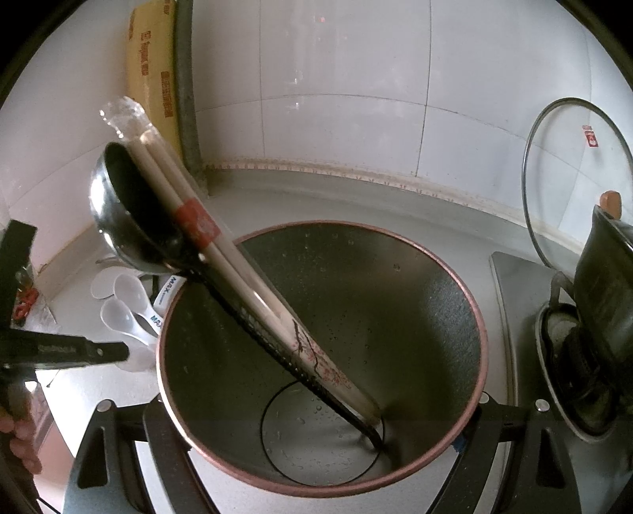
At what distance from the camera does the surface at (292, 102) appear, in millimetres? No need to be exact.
339 mm

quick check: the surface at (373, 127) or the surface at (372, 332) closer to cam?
the surface at (372, 332)

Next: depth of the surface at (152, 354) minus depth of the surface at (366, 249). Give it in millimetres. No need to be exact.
68 mm

